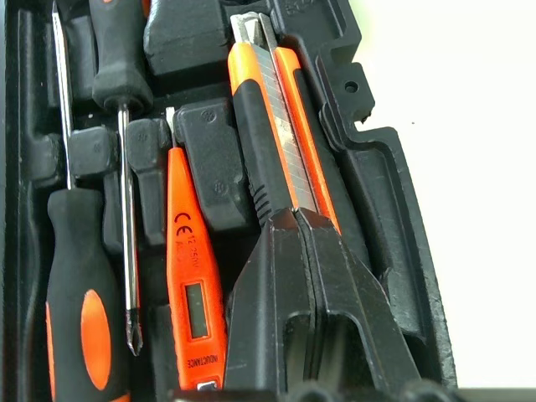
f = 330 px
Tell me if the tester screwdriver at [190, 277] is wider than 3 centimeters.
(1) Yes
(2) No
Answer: (2)
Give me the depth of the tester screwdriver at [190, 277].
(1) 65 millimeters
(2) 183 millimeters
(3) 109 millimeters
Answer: (3)
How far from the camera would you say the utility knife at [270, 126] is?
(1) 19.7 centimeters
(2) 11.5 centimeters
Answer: (2)
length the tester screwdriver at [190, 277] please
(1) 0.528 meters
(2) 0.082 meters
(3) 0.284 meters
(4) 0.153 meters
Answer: (2)
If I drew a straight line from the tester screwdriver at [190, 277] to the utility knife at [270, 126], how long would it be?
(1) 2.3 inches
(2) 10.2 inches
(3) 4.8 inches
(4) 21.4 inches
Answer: (1)
